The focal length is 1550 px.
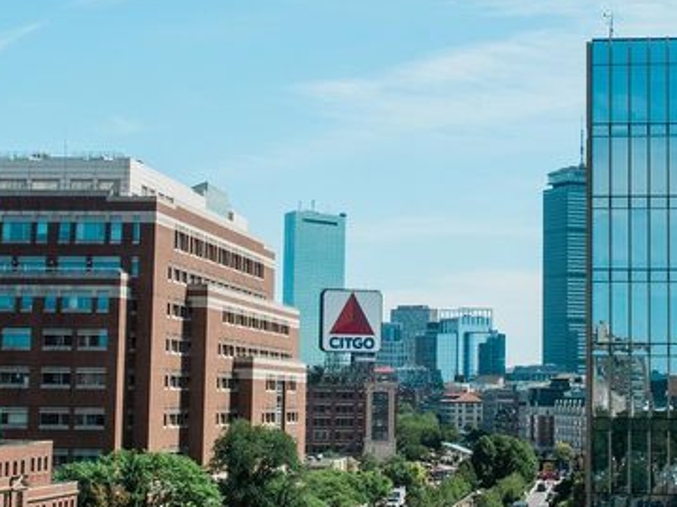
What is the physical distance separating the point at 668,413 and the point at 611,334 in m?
4.63

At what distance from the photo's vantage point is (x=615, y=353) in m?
74.1

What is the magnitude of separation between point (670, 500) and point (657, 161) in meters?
16.4

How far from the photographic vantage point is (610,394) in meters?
74.2

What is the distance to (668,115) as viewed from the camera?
2961 inches

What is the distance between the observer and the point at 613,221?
245 ft

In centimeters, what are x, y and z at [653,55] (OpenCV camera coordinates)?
(1551, -972, 7554)

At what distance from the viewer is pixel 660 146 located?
75.2m

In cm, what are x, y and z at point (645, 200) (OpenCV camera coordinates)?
(1499, -257, 7484)

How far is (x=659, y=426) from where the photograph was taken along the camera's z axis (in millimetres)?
73723

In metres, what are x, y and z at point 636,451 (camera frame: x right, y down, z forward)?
(14.29, 9.46, 73.66)

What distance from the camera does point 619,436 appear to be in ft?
242

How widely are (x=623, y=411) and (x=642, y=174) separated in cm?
1156

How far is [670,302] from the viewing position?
7424 centimetres

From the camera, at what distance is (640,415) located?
2912 inches
